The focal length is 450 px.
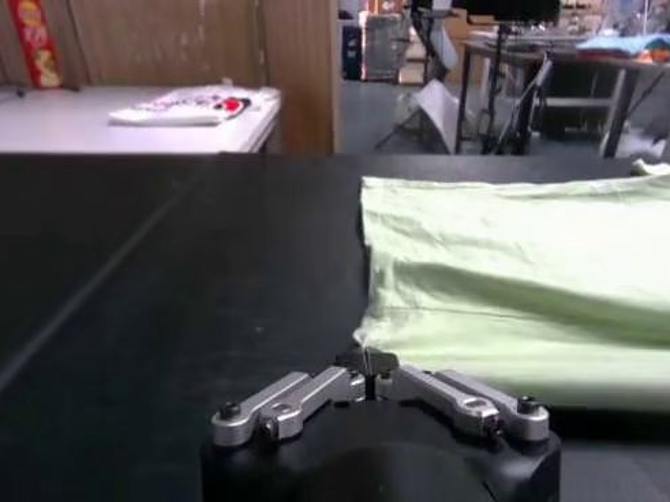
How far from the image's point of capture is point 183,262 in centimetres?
36.4

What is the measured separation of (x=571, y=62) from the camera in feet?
6.134

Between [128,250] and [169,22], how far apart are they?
43.35 inches

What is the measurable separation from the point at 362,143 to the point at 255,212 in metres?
3.212

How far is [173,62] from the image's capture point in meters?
1.293

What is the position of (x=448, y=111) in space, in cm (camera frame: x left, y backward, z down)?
(-83.7, -329.3, -103.2)

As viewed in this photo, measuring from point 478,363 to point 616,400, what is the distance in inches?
2.73

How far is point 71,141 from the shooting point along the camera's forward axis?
2.285 ft

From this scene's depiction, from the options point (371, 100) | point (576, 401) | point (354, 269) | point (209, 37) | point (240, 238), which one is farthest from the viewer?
point (371, 100)

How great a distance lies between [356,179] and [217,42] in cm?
99.1

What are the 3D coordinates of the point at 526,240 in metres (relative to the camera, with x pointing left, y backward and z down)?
(-0.165, -0.384, -0.009)

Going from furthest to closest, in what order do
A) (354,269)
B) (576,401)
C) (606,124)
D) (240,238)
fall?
(606,124), (240,238), (354,269), (576,401)

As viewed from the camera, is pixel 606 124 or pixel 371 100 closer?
pixel 606 124

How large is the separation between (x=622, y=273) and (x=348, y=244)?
0.215 meters

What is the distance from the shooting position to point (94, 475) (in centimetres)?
20.1

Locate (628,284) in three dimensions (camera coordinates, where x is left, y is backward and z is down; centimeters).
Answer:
(-21.1, -31.5, 2.4)

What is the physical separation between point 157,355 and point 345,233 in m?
0.196

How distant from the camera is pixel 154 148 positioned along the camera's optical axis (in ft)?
2.201

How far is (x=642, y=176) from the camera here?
0.526 m

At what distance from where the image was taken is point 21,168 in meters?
0.574

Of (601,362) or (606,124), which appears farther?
(606,124)

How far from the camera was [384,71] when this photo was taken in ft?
20.150

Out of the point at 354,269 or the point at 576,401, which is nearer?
the point at 576,401
